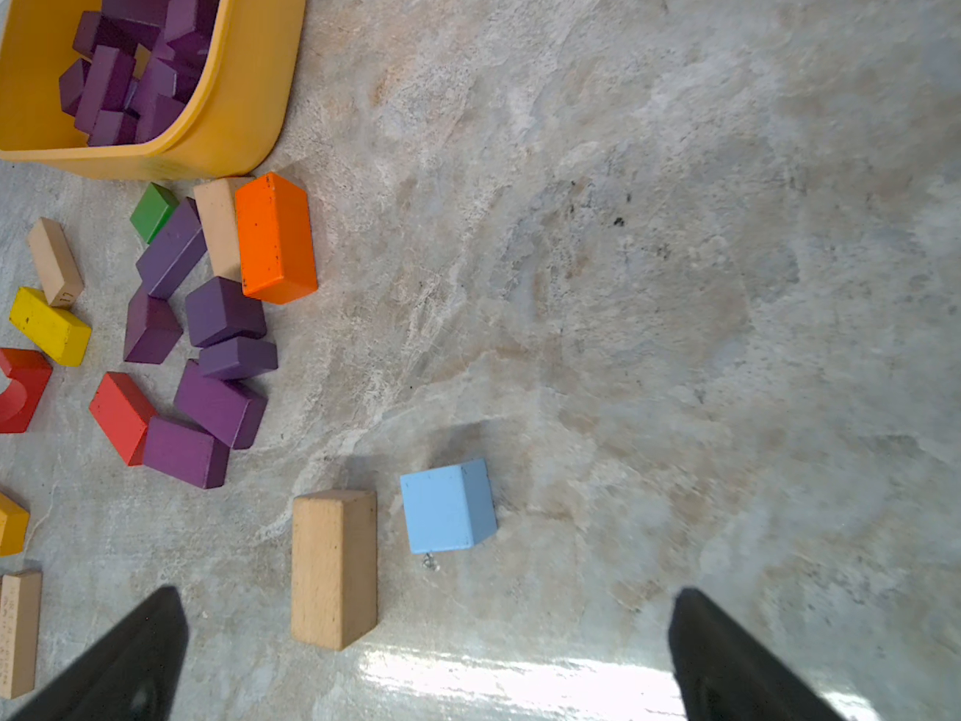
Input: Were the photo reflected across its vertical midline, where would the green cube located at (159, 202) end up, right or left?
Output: right
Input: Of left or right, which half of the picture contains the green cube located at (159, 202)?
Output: left
